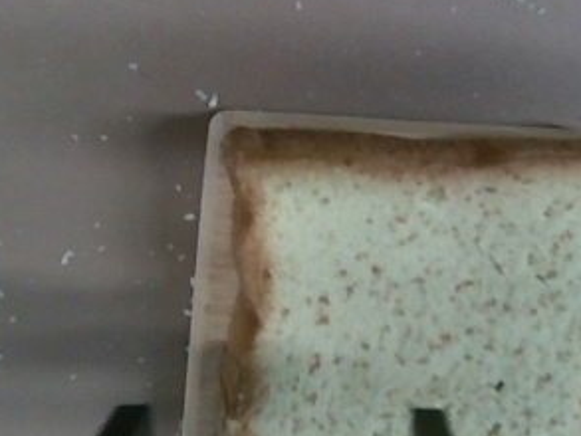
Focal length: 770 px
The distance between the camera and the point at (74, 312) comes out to 20.7cm.
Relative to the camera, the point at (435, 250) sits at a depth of 18.5cm.
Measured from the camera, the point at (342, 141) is 17.9cm away.
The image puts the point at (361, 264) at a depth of 18.3cm.
